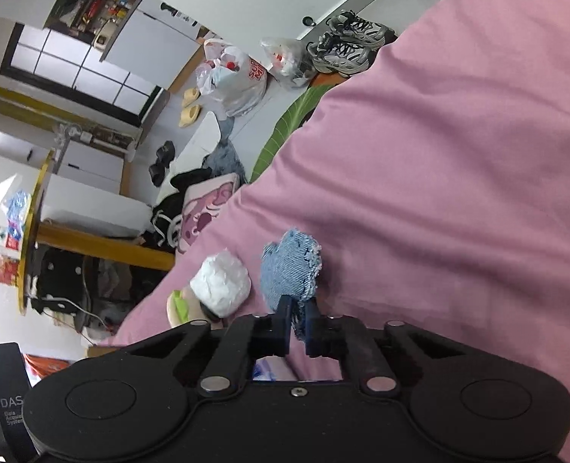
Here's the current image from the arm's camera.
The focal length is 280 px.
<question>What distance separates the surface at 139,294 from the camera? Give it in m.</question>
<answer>1.150 metres</answer>
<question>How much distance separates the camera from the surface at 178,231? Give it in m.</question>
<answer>1.119 metres</answer>
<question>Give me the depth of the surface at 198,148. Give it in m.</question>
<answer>1.334 metres</answer>
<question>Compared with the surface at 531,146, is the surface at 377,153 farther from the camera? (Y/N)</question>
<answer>Y</answer>
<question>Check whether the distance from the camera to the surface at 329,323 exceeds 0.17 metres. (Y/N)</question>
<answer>N</answer>
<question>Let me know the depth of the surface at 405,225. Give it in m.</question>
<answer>0.125 metres</answer>
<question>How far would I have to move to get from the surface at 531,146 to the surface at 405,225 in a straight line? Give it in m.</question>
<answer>0.073 metres</answer>
